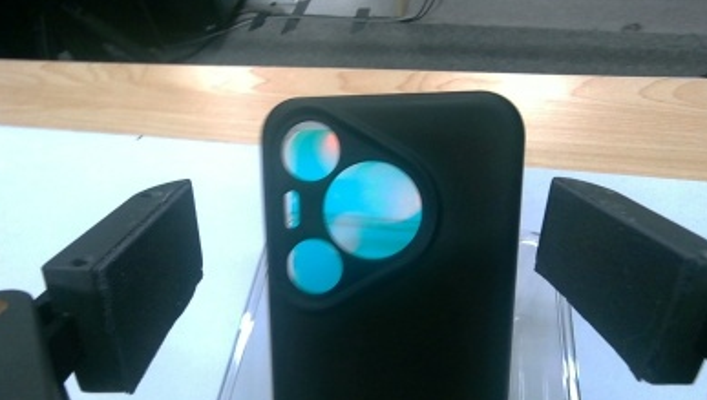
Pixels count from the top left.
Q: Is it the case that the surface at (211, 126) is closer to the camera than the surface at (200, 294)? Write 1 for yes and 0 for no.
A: 0
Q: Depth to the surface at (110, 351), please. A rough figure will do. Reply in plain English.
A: The distance between the camera and the surface at (110, 351) comes out to 64 millimetres.
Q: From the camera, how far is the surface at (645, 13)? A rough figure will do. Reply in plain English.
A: The depth at the surface at (645, 13) is 1341 millimetres.
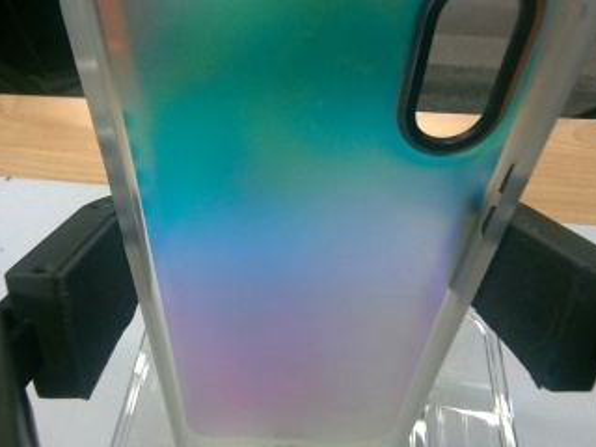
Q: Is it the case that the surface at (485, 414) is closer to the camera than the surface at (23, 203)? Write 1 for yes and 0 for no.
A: 1
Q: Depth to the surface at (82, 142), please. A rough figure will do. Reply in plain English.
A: The distance between the camera and the surface at (82, 142) comes out to 299 millimetres.
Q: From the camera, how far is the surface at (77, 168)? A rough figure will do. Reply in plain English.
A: The depth at the surface at (77, 168) is 284 millimetres.
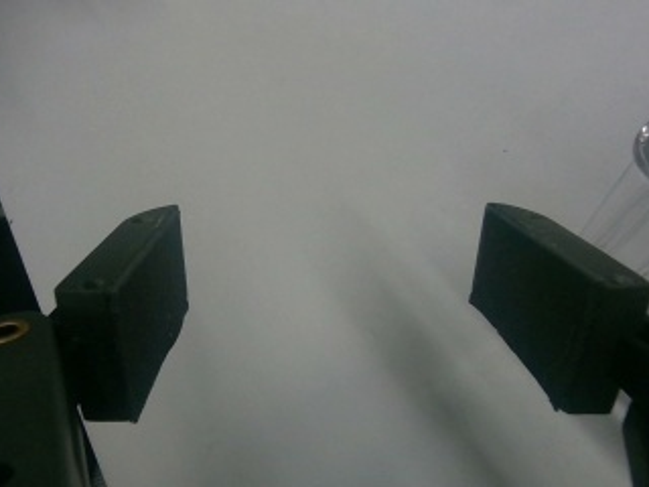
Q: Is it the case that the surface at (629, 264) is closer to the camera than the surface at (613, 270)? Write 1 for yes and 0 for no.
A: 0
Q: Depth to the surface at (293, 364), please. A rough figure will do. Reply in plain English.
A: The distance between the camera and the surface at (293, 364) comes out to 152 millimetres.
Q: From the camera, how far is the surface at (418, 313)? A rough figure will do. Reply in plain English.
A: The depth at the surface at (418, 313) is 152 millimetres.
